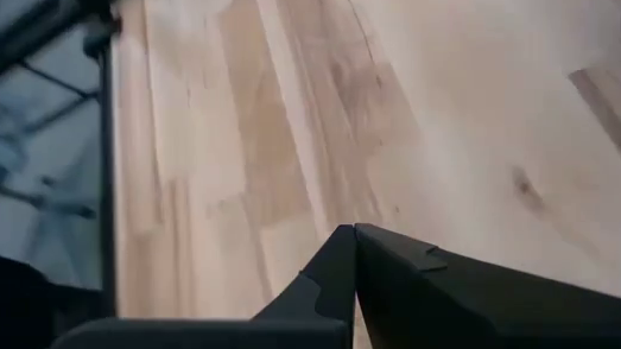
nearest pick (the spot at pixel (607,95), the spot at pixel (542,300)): the spot at pixel (542,300)
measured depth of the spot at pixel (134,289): 31.5 centimeters
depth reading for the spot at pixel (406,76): 27.2 centimeters
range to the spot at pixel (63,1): 47.9 centimeters
